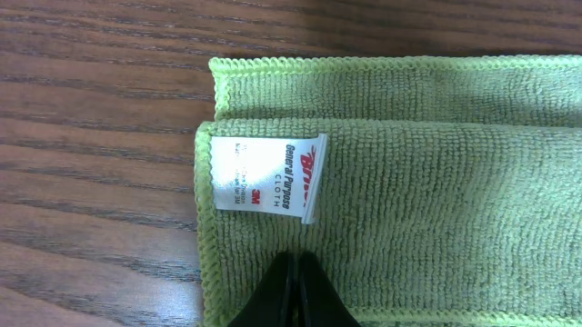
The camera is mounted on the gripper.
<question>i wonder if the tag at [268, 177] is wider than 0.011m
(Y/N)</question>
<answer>Y</answer>
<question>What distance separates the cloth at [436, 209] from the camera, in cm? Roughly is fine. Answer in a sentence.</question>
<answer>The cloth at [436, 209] lies at roughly 9cm from the camera.</answer>
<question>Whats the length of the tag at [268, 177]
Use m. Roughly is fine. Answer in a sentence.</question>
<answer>In the real world, the longest dimension of the tag at [268, 177] is about 0.03m.</answer>
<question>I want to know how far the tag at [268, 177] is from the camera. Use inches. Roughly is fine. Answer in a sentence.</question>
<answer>In this image, the depth of the tag at [268, 177] is roughly 3in.</answer>
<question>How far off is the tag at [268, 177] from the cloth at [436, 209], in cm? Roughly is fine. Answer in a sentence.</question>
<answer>Taking depth into account, the cloth at [436, 209] and the tag at [268, 177] are 5cm apart.</answer>
